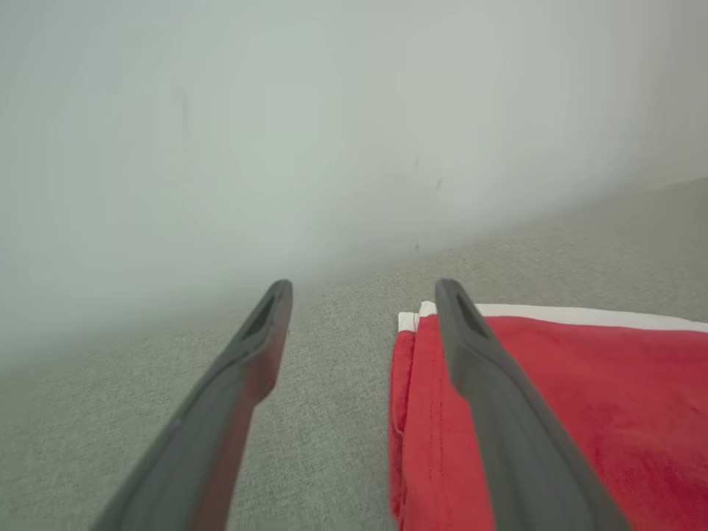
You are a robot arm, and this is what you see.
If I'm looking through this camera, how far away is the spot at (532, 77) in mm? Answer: 435 millimeters.
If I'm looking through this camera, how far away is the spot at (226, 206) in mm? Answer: 394 millimeters.
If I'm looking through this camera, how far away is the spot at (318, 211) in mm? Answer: 434 millimeters.
